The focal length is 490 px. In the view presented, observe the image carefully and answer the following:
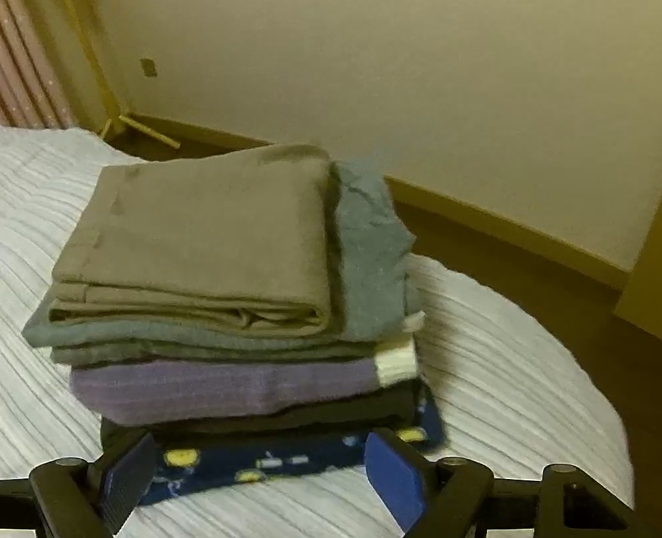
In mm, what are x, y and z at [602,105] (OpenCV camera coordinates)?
(667, -403, 1024)

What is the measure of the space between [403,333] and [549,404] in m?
0.220

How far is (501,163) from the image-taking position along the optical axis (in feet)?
4.277

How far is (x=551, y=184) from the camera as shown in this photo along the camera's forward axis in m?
1.250

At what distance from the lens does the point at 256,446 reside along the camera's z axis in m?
0.409

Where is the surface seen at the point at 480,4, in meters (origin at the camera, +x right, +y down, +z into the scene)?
(0.382, -0.642, 1.044)

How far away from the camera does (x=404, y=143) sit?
4.744 feet

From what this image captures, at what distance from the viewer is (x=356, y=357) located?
375 millimetres

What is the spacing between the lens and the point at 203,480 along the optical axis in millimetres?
415

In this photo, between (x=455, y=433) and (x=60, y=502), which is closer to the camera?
(x=60, y=502)

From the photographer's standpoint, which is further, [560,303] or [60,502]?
[560,303]

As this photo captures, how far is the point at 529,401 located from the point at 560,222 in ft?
3.252

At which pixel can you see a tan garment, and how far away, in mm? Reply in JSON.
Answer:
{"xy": [211, 238], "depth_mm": 360}

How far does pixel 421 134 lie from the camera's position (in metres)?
1.397

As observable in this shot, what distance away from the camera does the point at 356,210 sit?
1.371 feet

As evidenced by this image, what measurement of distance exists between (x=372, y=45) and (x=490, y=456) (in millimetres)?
1157

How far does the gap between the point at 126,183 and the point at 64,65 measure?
1.520 meters

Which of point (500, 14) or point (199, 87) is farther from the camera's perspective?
point (199, 87)
